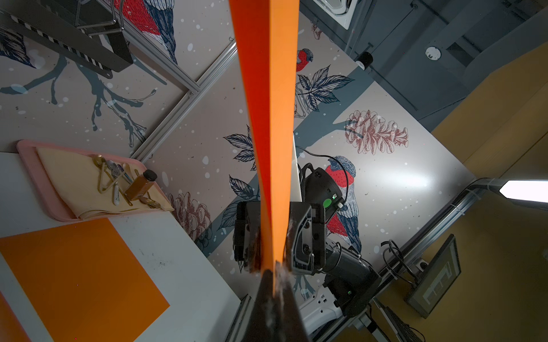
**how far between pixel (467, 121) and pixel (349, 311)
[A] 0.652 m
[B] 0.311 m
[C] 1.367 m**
C

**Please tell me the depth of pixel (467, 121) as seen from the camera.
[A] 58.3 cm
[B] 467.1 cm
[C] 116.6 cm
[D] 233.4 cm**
C

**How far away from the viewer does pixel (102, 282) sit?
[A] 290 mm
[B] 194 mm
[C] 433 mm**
C

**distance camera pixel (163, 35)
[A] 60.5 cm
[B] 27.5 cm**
A

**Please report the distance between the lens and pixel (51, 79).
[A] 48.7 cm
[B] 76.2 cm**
A

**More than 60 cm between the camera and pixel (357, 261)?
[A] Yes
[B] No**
B

